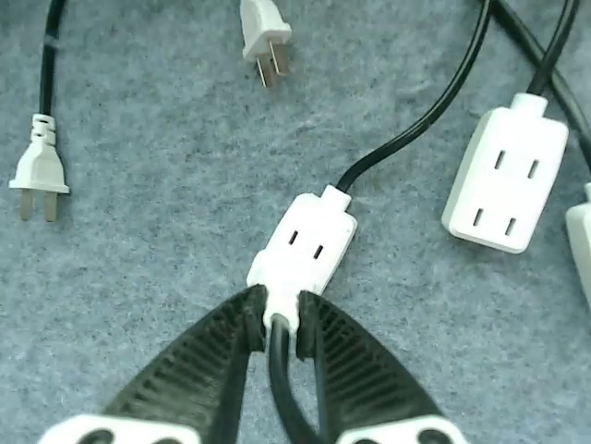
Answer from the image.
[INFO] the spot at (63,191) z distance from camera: 8.4 in.
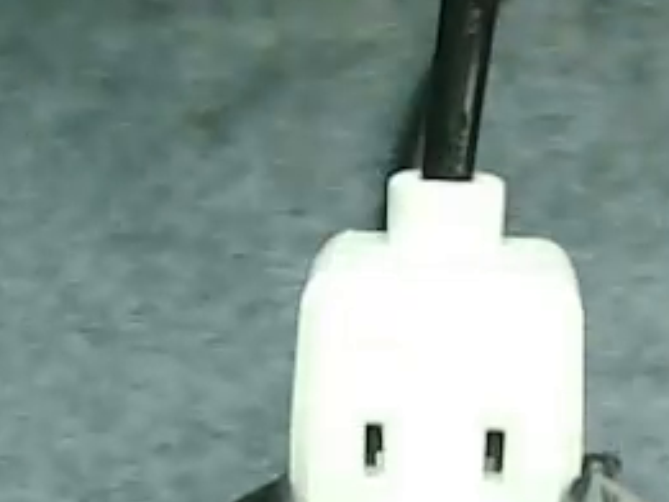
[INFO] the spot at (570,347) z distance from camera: 4.5 in.
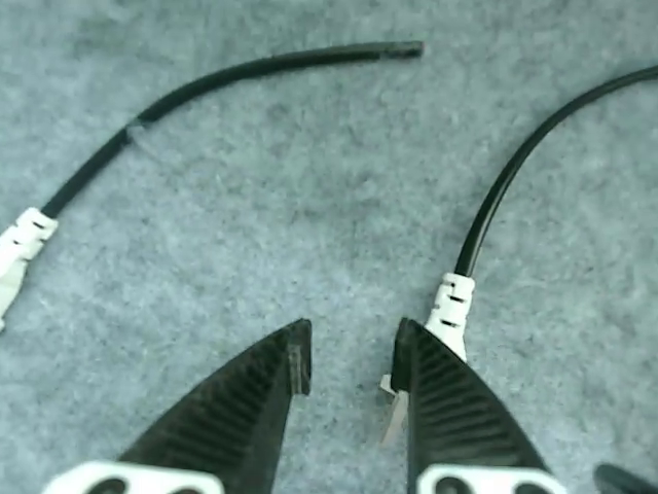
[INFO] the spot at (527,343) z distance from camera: 5.6 in.
